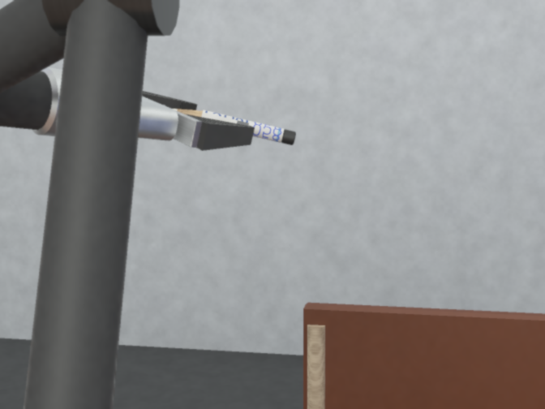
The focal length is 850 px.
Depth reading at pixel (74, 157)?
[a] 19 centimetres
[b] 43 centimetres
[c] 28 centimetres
b

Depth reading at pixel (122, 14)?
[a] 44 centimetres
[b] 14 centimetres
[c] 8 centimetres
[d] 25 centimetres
a

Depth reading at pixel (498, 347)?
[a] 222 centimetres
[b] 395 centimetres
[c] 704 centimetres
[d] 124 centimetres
d

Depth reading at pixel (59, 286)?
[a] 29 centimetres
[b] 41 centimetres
b

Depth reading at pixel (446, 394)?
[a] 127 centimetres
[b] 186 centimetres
a

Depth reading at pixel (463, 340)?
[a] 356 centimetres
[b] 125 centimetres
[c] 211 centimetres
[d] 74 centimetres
b

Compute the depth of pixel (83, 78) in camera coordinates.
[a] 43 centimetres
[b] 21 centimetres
a

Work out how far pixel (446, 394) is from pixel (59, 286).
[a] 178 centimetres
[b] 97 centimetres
b

